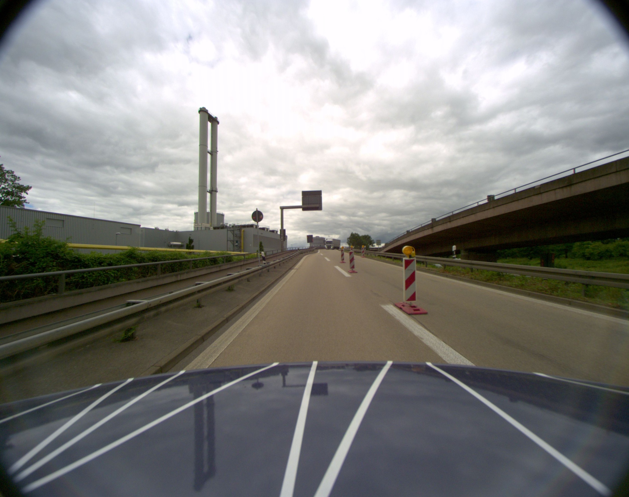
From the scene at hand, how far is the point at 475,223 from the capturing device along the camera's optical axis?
1845 cm

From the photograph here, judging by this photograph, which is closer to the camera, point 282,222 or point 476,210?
point 476,210

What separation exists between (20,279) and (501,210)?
77.0 feet

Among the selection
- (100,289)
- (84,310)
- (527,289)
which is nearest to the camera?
(84,310)

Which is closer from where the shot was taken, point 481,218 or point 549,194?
point 549,194

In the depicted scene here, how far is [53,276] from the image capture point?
5.96 metres

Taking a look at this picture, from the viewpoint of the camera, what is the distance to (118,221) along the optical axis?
43.0 meters

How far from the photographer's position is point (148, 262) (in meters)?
9.47

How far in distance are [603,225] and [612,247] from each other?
51.4 metres

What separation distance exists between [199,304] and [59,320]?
1997 millimetres

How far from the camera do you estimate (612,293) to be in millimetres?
4877

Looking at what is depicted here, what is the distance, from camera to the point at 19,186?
45.2 m

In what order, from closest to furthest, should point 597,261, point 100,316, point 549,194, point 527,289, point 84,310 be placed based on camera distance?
1. point 84,310
2. point 100,316
3. point 527,289
4. point 549,194
5. point 597,261

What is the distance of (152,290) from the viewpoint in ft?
16.4

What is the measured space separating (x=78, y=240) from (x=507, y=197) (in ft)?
189

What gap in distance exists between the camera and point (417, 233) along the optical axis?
90.7ft

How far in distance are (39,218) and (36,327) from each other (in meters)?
48.4

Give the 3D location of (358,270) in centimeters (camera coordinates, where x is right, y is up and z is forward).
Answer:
(297, -132, 1523)

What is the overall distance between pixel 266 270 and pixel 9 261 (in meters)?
7.71

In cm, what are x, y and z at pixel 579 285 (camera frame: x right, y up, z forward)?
(650, -84, 545)

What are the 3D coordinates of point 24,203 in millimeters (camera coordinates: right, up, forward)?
(-57413, 9345, 43495)

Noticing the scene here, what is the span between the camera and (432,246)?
32.2 m

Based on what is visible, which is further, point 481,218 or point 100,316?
point 481,218
